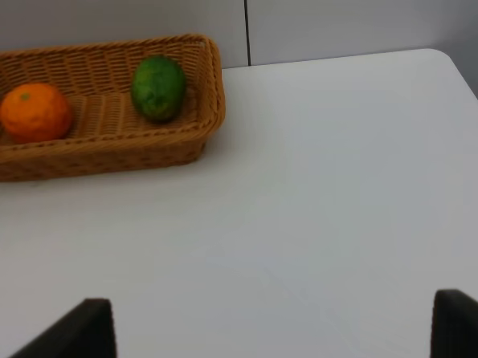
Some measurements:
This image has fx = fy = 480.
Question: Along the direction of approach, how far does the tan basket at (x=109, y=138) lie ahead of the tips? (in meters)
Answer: About 0.336 m.

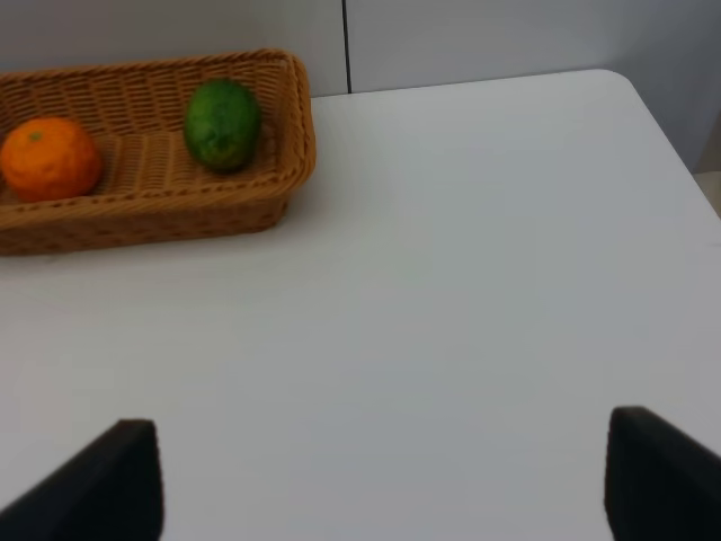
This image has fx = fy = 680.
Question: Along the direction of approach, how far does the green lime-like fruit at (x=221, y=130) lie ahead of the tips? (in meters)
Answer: About 0.395 m.

